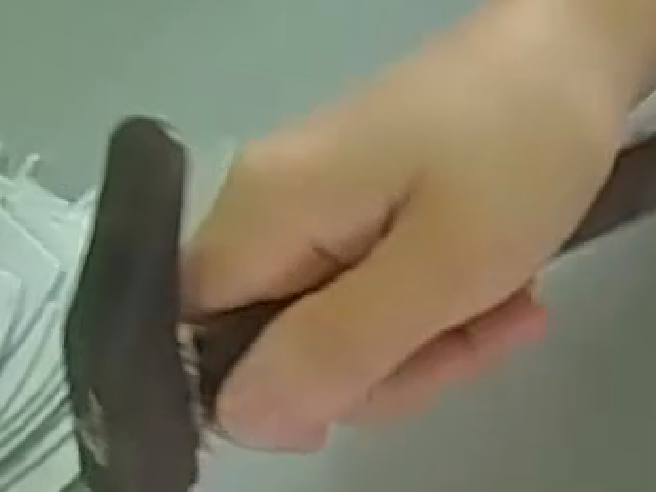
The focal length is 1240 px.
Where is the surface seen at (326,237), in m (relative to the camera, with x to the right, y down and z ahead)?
(-0.001, -0.002, 0.241)

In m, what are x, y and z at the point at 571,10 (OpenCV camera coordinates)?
(0.049, -0.048, 0.256)

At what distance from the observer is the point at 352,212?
0.789 feet

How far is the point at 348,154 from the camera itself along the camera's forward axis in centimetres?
24.2

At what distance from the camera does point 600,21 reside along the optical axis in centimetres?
25.6

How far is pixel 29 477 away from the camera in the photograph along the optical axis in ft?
0.965

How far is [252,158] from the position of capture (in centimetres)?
24.2

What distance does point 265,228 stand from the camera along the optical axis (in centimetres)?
24.2

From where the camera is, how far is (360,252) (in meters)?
0.242

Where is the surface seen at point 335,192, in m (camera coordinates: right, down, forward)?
(0.001, -0.011, 0.241)

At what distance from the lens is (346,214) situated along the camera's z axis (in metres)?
0.241

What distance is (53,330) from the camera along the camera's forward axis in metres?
0.304
